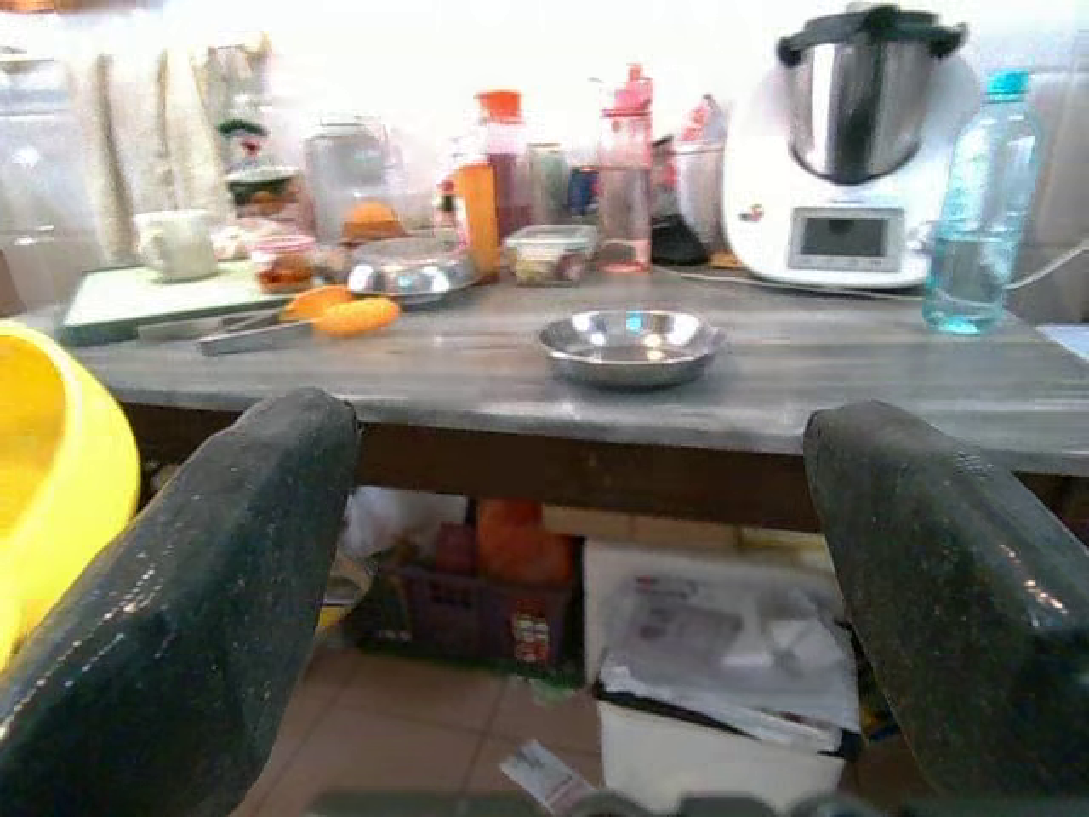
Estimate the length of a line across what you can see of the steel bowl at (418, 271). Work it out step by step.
True size ≈ 14.6 cm
Edge pixels: (349, 271), (475, 271)
Size in pixels = 475 − 349 = 126 px
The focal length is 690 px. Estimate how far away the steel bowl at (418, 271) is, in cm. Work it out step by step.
Distance from the camera = focal length × true size / size in pixels = 690 × 14.6 / 126 = 80.0 cm
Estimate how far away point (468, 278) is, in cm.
82.9
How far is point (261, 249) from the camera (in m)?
0.792
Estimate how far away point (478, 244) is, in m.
0.897
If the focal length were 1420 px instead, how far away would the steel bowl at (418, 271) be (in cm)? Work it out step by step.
Distance from the camera = focal length × true size / size in pixels = 1420 × 14.6 / 126 = 164.5 cm
